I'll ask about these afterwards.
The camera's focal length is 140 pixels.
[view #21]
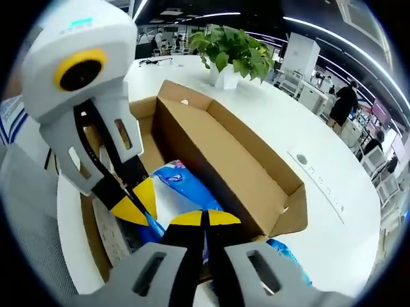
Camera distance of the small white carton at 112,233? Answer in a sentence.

I'd say 10 centimeters.

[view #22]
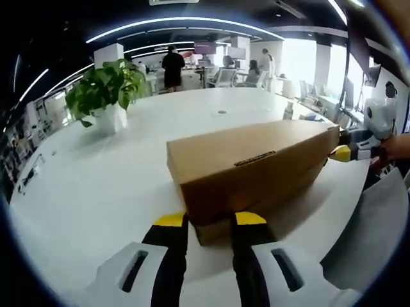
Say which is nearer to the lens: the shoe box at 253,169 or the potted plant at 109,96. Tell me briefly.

Going with the shoe box.

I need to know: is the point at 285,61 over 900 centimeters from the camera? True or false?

false

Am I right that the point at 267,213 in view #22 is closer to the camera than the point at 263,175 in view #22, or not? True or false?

false

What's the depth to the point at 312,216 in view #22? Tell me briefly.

Somewhere near 18 centimeters.

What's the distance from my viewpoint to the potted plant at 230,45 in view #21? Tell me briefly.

Looks like 38 centimeters.

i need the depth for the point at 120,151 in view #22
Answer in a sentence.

It's 36 centimeters away.

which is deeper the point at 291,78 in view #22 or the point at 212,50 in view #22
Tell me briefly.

Looks like the point at 291,78 in view #22.

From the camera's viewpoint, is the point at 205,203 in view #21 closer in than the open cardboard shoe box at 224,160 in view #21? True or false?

true

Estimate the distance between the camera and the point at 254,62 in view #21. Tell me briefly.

39 centimeters, roughly.

